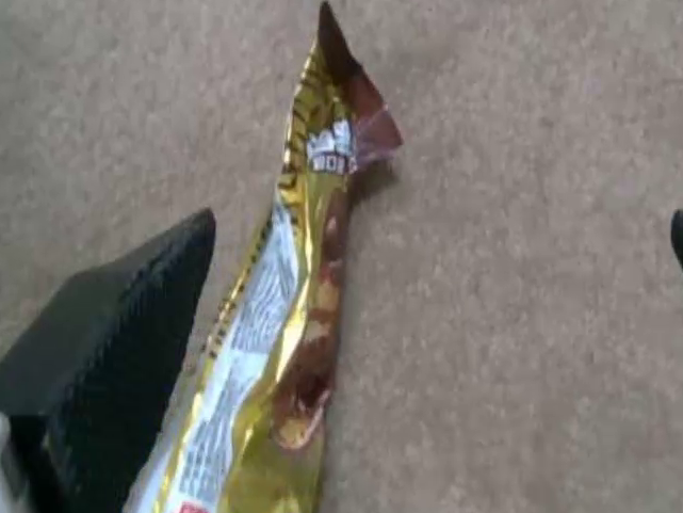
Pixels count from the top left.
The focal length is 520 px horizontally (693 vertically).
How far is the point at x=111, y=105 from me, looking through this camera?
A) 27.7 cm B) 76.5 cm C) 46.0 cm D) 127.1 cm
A)
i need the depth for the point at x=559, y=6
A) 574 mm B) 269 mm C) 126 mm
B)
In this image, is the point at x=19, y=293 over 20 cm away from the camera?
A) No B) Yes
B)
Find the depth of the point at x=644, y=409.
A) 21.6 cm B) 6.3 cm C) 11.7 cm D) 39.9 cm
A)
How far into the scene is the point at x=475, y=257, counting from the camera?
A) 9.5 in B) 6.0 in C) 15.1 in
A)
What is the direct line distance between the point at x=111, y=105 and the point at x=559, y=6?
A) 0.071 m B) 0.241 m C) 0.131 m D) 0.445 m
B)
